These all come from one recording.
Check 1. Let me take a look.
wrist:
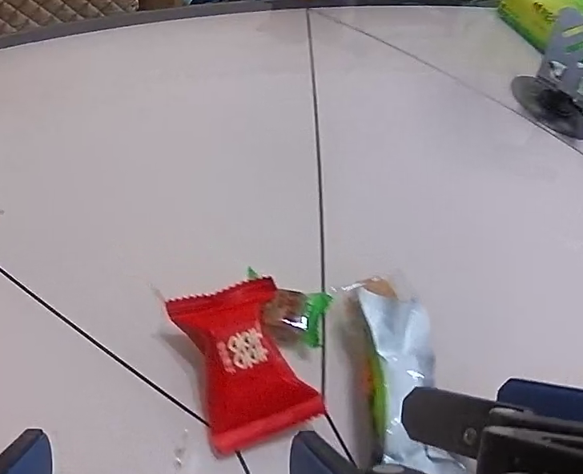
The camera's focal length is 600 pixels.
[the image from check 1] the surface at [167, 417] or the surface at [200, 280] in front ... the surface at [167, 417]
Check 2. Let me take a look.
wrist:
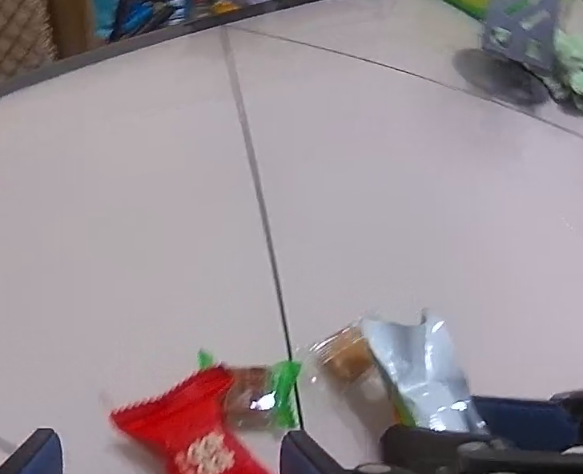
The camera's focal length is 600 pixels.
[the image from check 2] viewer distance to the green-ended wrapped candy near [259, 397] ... 9 inches
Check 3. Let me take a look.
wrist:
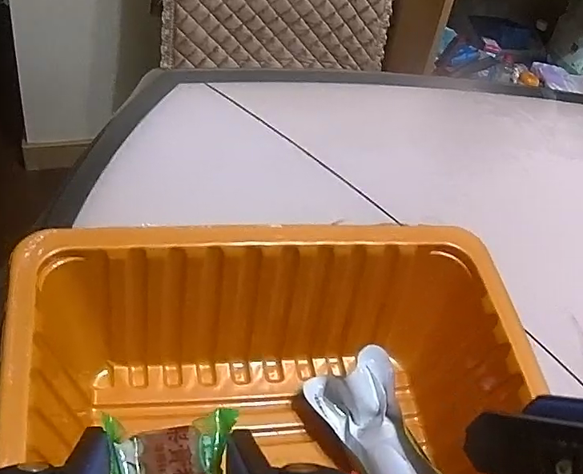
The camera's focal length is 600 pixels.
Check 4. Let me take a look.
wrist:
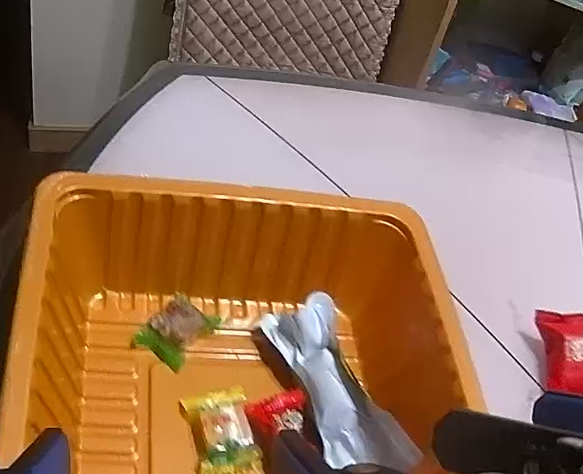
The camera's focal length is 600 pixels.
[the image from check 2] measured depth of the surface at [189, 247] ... 12 inches
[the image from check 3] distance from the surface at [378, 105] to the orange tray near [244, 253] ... 11 inches
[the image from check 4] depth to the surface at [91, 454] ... 10 inches
